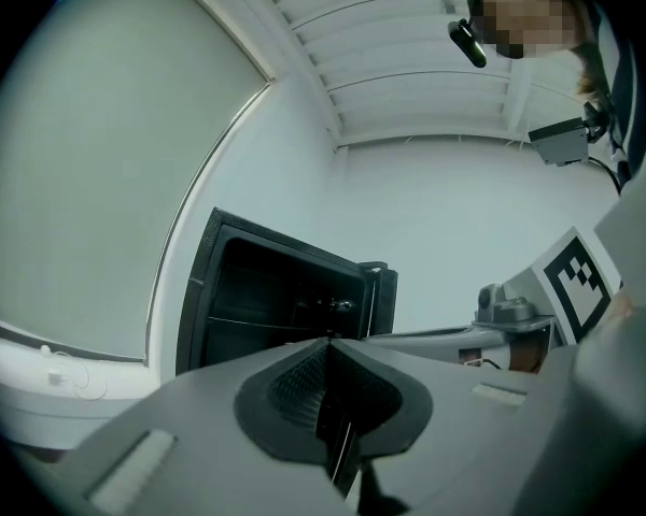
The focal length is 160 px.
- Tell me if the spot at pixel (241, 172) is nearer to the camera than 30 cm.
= No.
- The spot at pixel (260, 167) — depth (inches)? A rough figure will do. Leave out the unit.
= 33
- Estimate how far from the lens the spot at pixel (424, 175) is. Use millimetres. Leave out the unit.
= 1247
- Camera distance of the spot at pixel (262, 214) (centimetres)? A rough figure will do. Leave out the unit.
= 90
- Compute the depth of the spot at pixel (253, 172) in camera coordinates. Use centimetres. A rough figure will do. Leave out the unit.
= 82
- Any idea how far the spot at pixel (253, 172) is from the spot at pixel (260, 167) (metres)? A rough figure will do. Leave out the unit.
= 0.06
